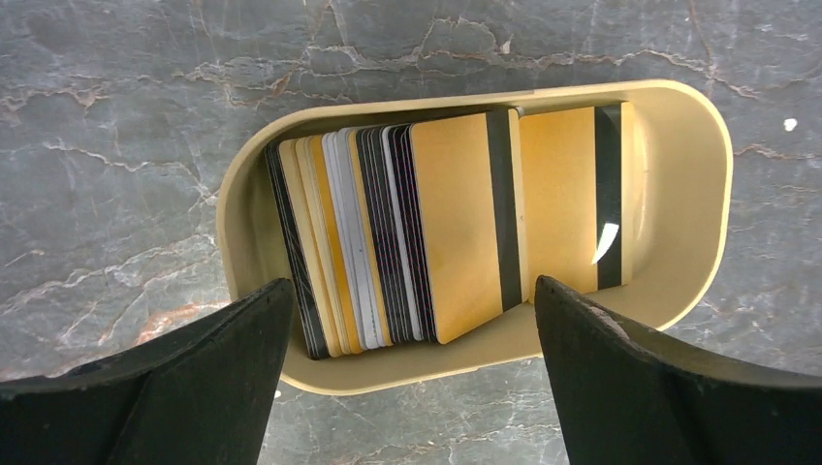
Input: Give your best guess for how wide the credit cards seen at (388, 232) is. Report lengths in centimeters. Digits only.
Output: 8.4
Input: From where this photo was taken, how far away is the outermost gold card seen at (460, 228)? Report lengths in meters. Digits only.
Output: 0.161
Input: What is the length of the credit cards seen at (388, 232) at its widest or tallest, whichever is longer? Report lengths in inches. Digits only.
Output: 5.8
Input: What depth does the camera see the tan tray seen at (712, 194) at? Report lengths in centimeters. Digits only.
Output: 16.7
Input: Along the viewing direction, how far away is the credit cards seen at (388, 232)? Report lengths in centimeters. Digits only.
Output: 15.7
